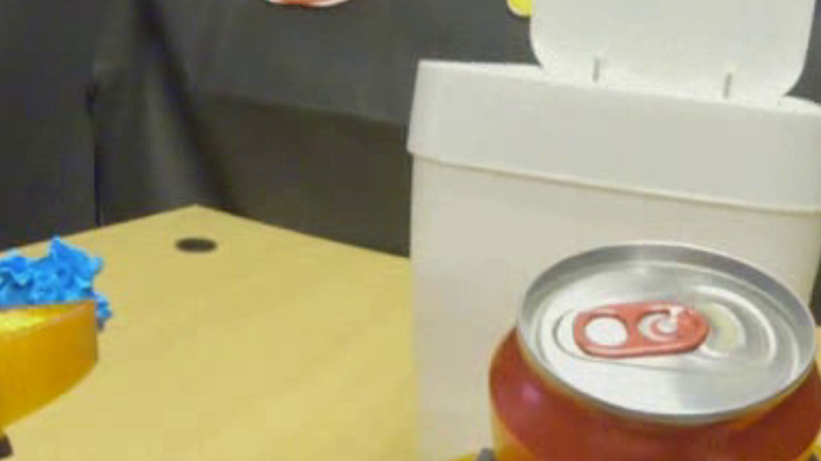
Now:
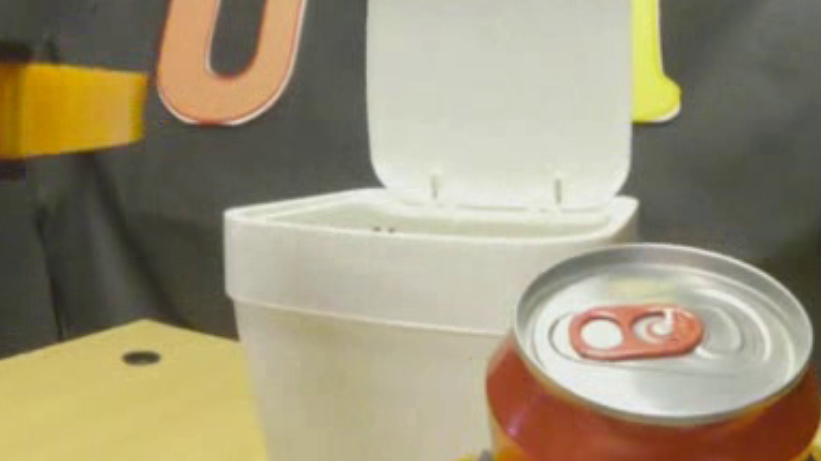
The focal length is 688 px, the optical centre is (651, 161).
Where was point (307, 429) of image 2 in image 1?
[476, 305]
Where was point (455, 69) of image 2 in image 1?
out of view
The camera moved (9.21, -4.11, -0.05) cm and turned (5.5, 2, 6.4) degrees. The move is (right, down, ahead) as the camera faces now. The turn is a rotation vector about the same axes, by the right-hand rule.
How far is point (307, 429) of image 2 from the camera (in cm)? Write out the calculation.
Same point in image 1: (476, 305)
Lens distortion: too large to triangulate
Depth by eye ≈ 28.7 cm
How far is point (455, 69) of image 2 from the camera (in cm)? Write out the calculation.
Same point in image 1: out of view, so can't triangulate
Depth by eye ≈ 46.4 cm
